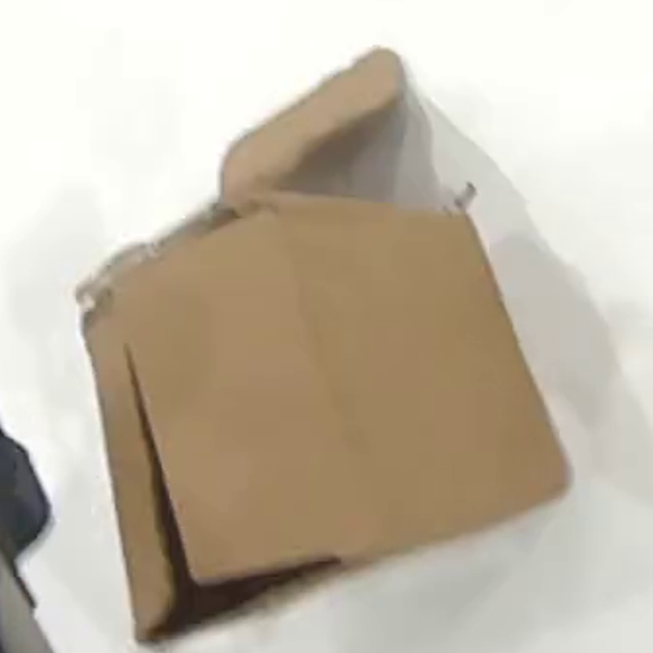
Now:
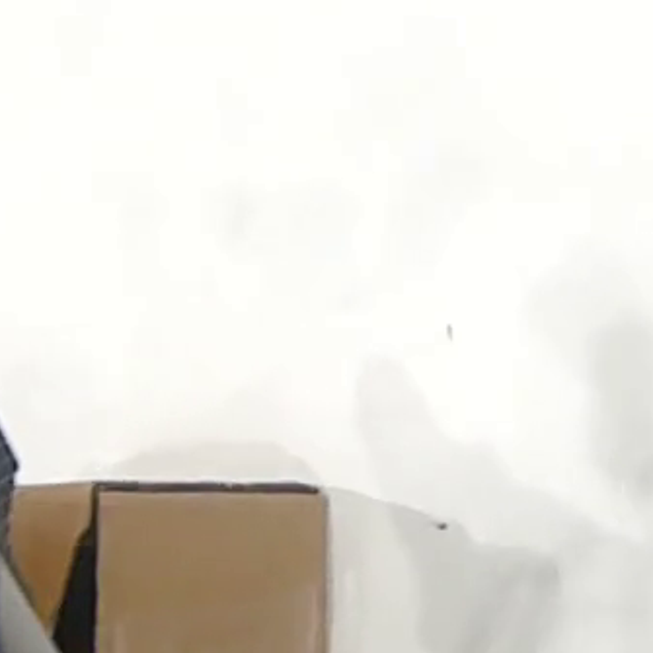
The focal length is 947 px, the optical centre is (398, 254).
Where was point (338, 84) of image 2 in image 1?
out of view
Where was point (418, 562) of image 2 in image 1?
out of view
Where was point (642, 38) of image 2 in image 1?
out of view
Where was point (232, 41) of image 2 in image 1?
out of view
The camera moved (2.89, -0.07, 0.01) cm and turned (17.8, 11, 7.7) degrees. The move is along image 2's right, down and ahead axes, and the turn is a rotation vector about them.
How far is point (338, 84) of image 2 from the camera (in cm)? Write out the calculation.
In image 1: out of view, so can't triangulate
Estimated depth: about 27.1 cm
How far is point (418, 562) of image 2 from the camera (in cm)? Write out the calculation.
In image 1: out of view, so can't triangulate
Estimated depth: about 22.5 cm
